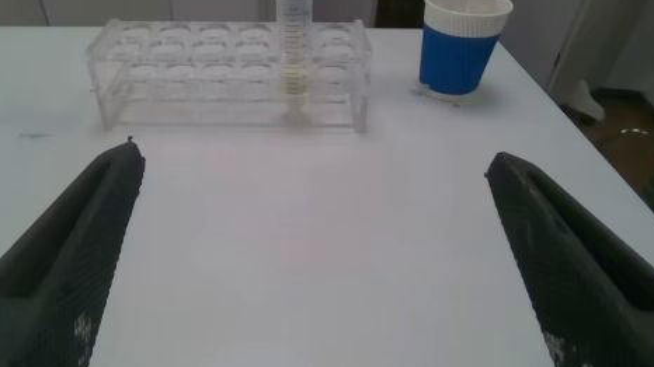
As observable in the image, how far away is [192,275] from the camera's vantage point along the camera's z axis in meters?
0.282

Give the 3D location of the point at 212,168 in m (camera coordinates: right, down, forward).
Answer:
(-0.094, -0.012, 0.364)

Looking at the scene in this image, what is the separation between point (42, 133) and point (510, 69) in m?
0.492

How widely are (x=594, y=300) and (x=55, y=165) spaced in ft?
1.255

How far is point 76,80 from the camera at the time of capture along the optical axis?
0.465 meters

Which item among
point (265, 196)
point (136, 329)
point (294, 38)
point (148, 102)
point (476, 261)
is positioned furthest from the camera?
point (148, 102)

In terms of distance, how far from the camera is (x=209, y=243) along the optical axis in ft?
0.996

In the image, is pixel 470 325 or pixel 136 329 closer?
pixel 136 329

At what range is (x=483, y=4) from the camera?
0.452m

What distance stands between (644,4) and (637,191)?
2.400ft

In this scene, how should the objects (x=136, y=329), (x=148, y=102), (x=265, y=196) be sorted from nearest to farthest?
(x=136, y=329) → (x=265, y=196) → (x=148, y=102)

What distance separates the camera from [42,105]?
0.424 m

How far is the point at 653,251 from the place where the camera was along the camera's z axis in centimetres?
33.0

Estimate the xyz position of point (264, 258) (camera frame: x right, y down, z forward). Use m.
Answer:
(-0.042, 0.049, 0.298)

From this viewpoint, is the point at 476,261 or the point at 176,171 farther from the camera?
the point at 176,171

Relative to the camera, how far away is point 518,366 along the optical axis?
0.842 feet

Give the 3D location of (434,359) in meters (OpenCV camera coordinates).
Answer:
(0.058, 0.096, 0.255)

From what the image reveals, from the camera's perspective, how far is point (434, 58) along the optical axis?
0.450 metres

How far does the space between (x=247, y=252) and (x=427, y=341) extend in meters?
0.123

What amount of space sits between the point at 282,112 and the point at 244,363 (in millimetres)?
237

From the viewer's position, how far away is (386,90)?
0.483 meters

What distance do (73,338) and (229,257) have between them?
0.719 ft

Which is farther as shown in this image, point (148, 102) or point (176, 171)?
point (148, 102)
